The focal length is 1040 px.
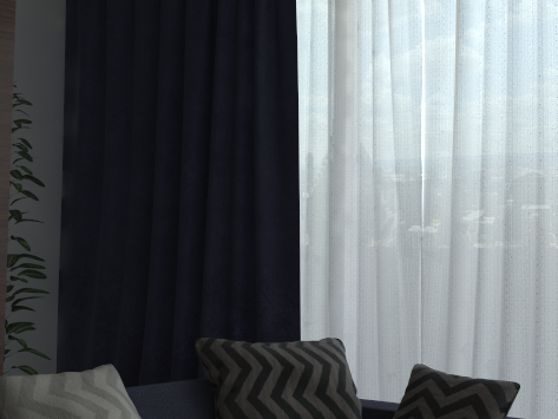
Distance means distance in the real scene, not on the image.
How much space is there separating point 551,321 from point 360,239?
3.00 ft

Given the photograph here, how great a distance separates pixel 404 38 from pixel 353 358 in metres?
1.42

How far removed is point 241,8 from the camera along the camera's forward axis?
4.97 m

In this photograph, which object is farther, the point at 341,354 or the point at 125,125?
the point at 125,125

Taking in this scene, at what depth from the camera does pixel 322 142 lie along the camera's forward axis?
479 centimetres

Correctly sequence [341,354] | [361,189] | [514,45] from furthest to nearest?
[361,189] → [514,45] → [341,354]

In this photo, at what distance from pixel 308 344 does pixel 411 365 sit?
30.4 inches

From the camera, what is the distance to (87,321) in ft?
18.2

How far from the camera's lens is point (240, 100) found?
195 inches

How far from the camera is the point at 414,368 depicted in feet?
12.1

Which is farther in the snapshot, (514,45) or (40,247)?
(40,247)

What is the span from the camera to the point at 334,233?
4.65 meters

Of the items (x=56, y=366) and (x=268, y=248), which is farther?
(x=56, y=366)

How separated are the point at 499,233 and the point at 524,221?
13 centimetres

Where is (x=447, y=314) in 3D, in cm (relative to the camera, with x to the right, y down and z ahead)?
(69, 43, 428)

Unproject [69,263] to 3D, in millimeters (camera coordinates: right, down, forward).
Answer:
(-1134, 292, 5613)

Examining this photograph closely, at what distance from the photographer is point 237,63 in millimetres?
4963

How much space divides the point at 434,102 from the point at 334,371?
1.31 metres

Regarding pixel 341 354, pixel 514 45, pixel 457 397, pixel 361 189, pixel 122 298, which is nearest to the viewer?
pixel 457 397

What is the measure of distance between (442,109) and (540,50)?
485 millimetres

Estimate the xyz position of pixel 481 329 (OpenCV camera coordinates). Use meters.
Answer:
(0.82, 0.48, 4.24)

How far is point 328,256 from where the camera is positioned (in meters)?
4.65

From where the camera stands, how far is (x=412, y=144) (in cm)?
447
